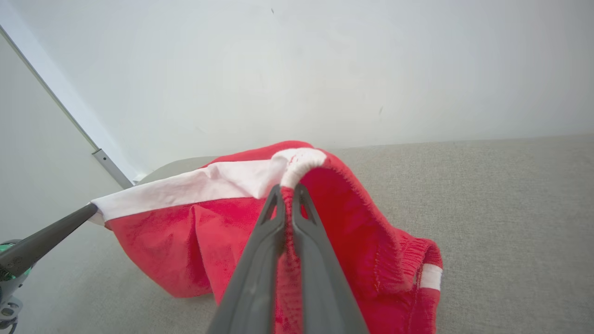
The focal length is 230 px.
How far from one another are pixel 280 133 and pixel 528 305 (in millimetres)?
533

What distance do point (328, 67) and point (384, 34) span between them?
0.374 feet

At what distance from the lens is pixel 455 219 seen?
19.8cm

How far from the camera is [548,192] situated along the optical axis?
0.193 meters

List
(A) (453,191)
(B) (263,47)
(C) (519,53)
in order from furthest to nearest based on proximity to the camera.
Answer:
(B) (263,47), (C) (519,53), (A) (453,191)

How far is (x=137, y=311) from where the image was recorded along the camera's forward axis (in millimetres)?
221

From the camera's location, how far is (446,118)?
16.39 inches

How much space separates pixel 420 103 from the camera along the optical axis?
0.422 meters

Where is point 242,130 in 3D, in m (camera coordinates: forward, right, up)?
(0.649, -0.150, 0.100)

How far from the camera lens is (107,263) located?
0.293m

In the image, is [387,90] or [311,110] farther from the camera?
[311,110]

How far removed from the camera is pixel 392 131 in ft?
1.559

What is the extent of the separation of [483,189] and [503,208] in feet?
0.086

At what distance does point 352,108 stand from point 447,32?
200mm

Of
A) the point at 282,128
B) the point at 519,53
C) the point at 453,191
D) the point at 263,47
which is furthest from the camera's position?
the point at 282,128

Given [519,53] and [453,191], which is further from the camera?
[519,53]

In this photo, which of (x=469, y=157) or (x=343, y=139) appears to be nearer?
(x=469, y=157)

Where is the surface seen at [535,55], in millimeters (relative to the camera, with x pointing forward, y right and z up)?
(312, 354, 163)

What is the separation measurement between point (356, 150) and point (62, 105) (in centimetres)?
98.6

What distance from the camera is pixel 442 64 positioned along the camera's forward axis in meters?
0.370

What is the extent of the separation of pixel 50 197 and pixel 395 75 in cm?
103.8

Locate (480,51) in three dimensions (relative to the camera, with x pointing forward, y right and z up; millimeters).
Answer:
(339, 288, 177)

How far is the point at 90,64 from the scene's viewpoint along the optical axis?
713 millimetres
